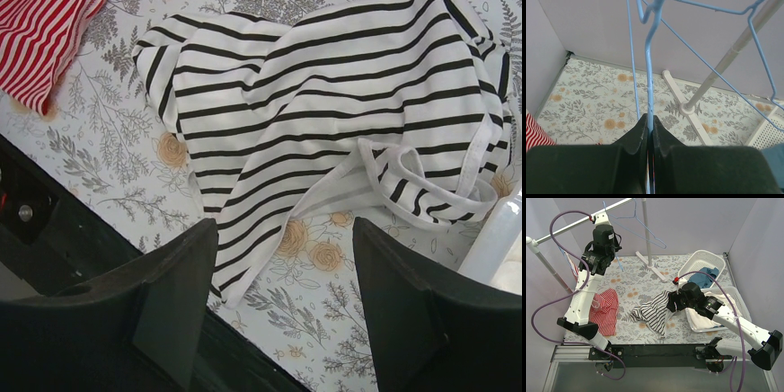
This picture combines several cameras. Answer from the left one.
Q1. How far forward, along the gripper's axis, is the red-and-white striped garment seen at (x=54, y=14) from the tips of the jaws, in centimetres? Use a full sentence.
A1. Projected onto the approach axis, the distance from the fingertips to the red-and-white striped garment seen at (x=54, y=14) comes to 30.2 centimetres.

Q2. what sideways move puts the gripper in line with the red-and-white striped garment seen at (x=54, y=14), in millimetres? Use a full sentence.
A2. The TCP must translate sideways to align with the red-and-white striped garment seen at (x=54, y=14), by 256 millimetres to the left.

